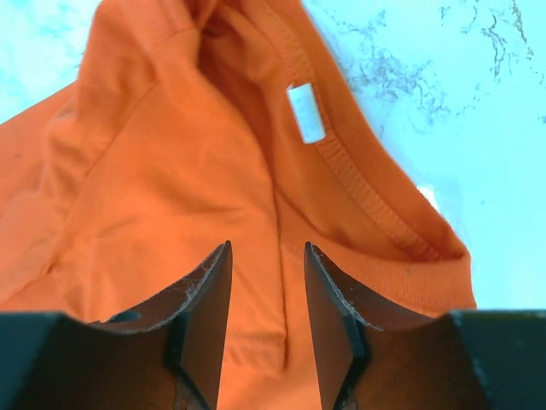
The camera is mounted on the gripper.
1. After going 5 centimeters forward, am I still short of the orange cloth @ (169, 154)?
Yes.
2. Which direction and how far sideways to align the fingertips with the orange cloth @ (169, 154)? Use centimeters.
The lateral move that lines the hand up with the orange cloth @ (169, 154) is 5.7 centimeters to the left.
